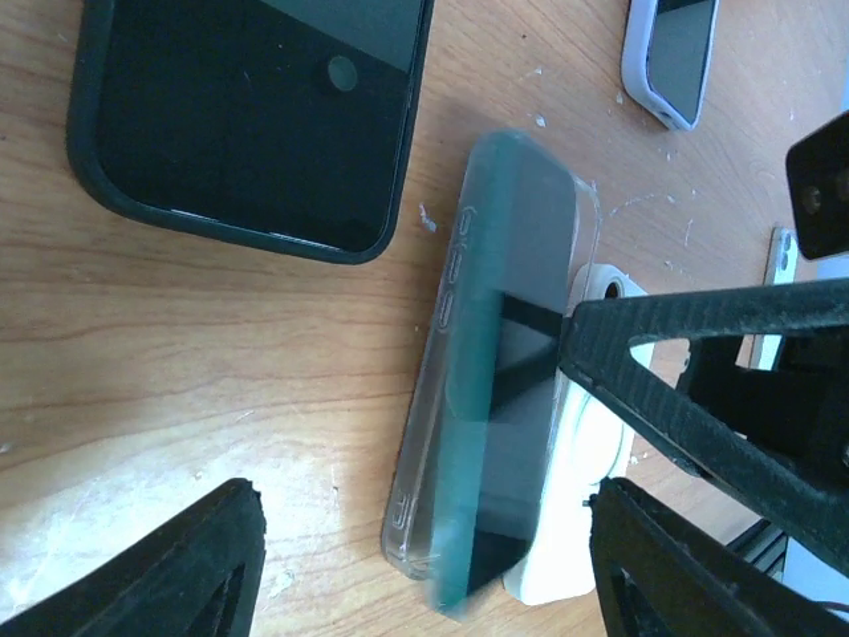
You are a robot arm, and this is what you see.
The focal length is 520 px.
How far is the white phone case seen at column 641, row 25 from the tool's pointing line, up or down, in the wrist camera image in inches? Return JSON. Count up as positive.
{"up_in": 3.7}
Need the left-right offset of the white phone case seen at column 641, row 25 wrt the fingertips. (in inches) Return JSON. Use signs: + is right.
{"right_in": 3.8}
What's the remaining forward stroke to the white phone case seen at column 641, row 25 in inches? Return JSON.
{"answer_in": 7.7}
